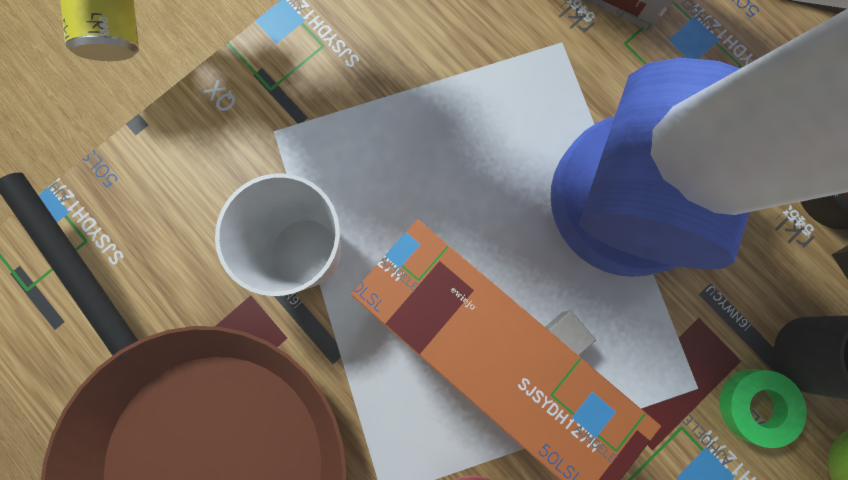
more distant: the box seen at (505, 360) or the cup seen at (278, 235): cup
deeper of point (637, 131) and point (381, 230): point (381, 230)
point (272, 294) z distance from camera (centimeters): 40.5
